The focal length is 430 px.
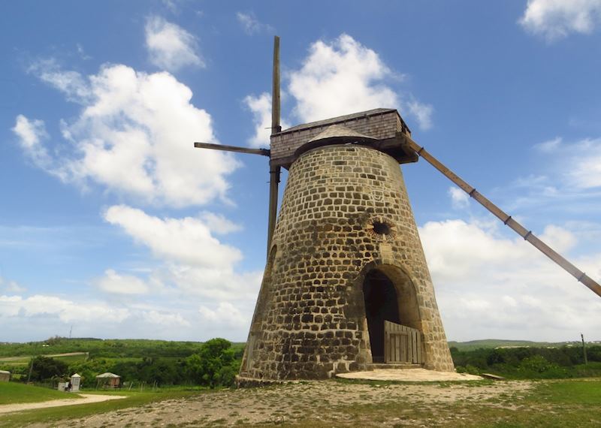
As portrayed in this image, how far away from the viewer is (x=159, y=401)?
9.30 metres

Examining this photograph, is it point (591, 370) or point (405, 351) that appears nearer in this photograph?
point (405, 351)

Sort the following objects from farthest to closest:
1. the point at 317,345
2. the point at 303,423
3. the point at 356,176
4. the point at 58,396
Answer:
the point at 58,396 → the point at 356,176 → the point at 317,345 → the point at 303,423

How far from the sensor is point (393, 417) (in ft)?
22.0

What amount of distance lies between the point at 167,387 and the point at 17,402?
23554mm

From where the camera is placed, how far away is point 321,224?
13.4m

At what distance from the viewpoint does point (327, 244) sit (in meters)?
13.0

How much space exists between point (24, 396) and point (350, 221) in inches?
742

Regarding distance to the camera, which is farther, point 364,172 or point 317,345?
point 364,172

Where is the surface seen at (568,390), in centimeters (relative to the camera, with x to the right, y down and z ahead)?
(571, 375, 917)

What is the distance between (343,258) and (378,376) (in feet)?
11.4

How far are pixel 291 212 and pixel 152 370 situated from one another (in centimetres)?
3988

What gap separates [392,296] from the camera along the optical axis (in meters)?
17.1

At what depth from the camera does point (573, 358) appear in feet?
121

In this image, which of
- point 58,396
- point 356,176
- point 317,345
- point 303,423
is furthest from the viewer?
point 58,396

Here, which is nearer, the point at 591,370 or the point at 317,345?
the point at 317,345

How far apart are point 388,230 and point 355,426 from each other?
8026mm

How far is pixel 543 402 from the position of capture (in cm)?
777

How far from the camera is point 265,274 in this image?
14766 mm

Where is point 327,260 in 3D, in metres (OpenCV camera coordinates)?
(0.81, 1.37, 12.77)

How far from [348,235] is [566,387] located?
6533 mm

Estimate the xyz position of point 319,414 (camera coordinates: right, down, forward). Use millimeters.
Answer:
(311, 3263, 6988)

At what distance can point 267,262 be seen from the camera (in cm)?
1516
